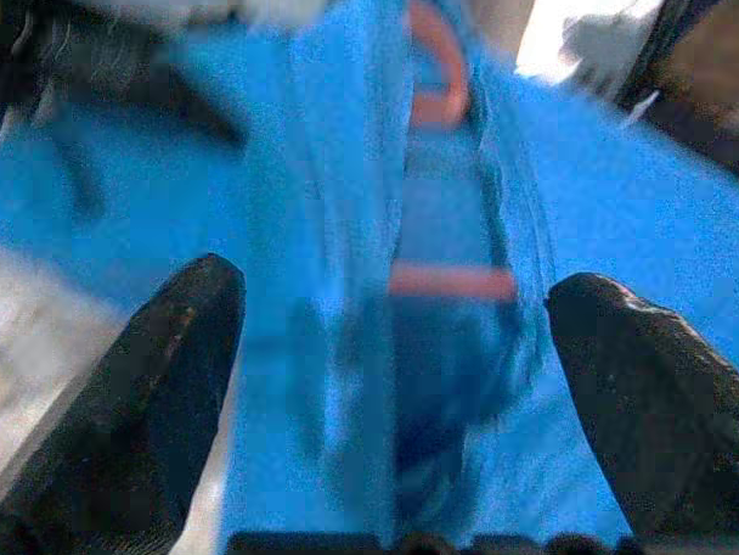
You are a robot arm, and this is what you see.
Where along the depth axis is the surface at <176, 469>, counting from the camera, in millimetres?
~70 millimetres
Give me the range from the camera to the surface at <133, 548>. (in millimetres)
~64 millimetres
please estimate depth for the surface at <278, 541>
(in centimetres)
~5.7 centimetres
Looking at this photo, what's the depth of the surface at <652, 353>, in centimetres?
~7.1 centimetres
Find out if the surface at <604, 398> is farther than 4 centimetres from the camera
Yes
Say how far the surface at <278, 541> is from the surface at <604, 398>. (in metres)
~0.060 metres
